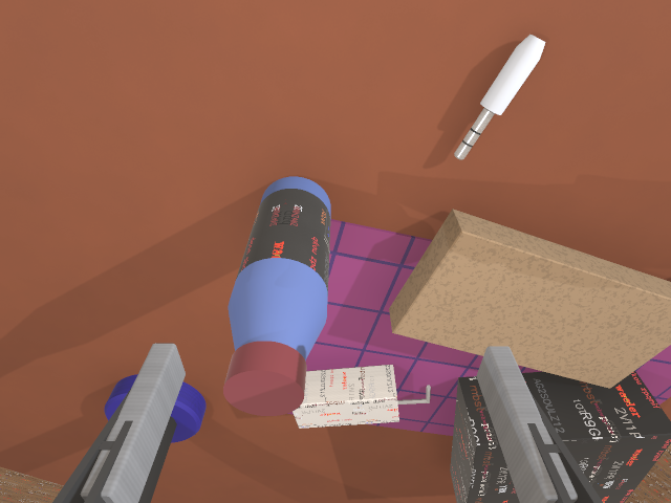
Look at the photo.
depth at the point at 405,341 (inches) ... 12.9
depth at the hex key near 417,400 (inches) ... 14.9
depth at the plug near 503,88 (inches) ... 7.7
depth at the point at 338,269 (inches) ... 11.1
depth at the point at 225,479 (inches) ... 19.8
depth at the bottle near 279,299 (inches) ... 6.2
